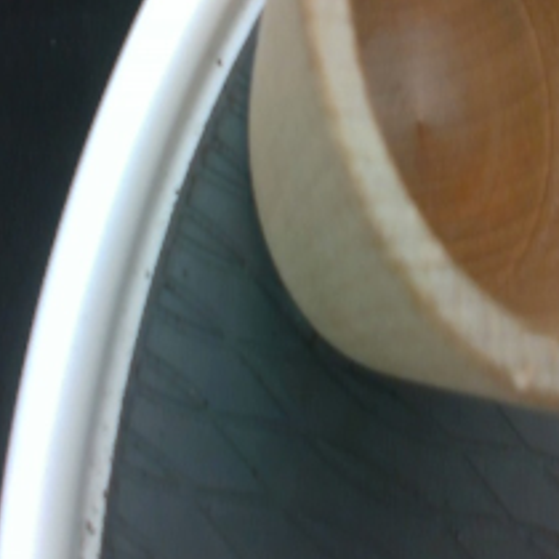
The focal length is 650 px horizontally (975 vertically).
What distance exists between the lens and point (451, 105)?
0.120 meters

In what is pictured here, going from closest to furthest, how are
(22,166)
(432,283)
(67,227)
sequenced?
(432,283), (67,227), (22,166)

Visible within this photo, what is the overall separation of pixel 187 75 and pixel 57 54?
20.5cm

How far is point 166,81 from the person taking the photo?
11.9 cm

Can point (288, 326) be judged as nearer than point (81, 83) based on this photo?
Yes

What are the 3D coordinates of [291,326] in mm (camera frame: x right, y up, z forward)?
(2, -6, 129)

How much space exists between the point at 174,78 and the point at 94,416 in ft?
0.141

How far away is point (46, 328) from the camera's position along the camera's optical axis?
113mm

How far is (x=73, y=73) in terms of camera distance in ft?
0.998

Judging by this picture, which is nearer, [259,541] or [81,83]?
[259,541]

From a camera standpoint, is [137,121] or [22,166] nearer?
[137,121]

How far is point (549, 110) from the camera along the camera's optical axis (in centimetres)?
11.5

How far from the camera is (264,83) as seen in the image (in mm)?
91

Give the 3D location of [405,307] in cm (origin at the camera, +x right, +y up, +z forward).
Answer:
(1.2, -0.2, 6.4)

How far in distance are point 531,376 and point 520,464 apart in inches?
3.15

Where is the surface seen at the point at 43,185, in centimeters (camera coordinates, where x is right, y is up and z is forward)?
(-10.6, 2.8, 29.9)

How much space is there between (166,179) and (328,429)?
0.045m

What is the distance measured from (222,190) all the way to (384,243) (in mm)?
71

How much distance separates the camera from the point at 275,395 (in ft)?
0.418

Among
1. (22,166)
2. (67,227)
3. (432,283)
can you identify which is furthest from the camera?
(22,166)

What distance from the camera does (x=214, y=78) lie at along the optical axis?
0.127 meters

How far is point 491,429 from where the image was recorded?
13.4 cm

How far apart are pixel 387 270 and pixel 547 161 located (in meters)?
0.065
